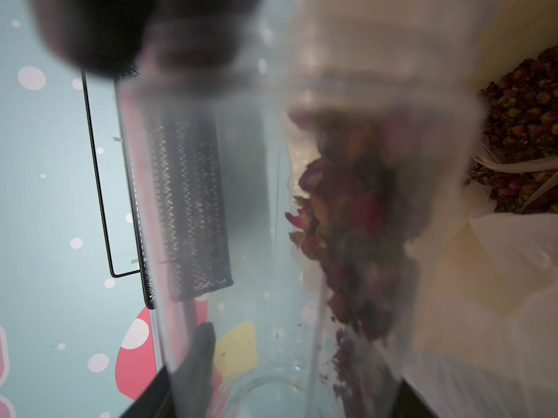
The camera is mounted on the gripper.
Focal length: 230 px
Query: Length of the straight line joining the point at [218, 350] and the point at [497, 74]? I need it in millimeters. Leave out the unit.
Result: 364
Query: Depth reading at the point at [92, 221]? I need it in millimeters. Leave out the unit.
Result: 367
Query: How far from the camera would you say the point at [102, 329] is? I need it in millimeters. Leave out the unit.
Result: 374
